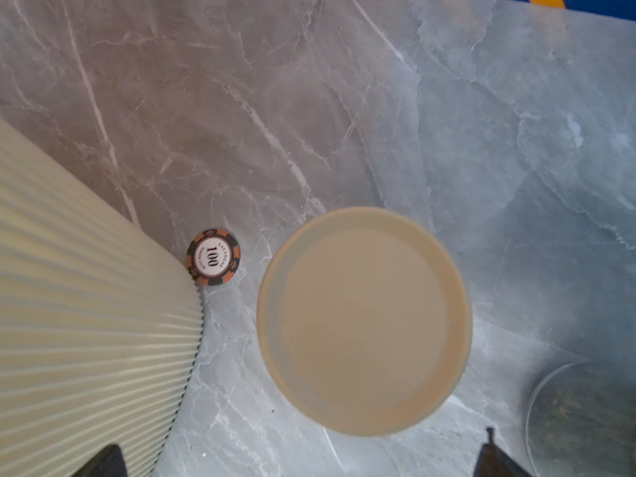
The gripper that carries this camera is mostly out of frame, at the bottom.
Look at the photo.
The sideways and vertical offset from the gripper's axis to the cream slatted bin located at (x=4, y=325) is 7 centimetres to the left and 3 centimetres up.
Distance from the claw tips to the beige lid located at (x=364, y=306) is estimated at 6 centimetres.
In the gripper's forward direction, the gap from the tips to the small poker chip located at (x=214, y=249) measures 18 centimetres.
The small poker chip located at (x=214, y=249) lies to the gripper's left.
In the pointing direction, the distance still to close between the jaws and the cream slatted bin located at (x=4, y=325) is 1 centimetre.
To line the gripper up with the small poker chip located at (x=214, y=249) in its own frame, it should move 7 centimetres to the left and 2 centimetres down.
